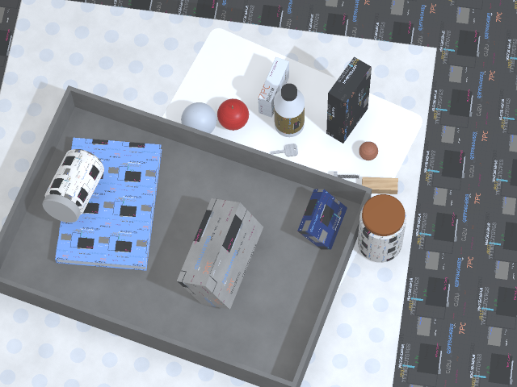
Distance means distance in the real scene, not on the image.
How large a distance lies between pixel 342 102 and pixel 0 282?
692mm

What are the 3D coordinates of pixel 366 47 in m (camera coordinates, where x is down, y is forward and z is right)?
(-0.280, 3.424, 0.207)

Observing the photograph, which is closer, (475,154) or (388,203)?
(388,203)

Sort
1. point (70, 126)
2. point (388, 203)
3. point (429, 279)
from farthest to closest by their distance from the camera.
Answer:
1. point (429, 279)
2. point (70, 126)
3. point (388, 203)

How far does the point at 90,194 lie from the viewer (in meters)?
3.238

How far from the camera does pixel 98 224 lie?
3.270 metres

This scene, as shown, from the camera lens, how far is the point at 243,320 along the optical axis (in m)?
3.217

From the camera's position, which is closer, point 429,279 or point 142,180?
point 142,180

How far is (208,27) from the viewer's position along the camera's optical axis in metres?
3.448

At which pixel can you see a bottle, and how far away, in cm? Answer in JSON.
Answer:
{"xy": [289, 110], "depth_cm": 325.7}

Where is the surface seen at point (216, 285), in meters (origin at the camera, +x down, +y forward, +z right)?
(0.164, 3.152, -0.074)

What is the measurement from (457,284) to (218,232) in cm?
115.2

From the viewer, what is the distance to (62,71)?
134.55 inches

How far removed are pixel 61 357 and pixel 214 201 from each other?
39.2cm

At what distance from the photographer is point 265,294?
3.235 m

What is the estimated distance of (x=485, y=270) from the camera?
13.747 feet

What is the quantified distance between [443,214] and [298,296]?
42.80 inches

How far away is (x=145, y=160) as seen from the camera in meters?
3.316

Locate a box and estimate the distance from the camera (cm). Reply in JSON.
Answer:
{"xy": [220, 253], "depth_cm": 315.1}
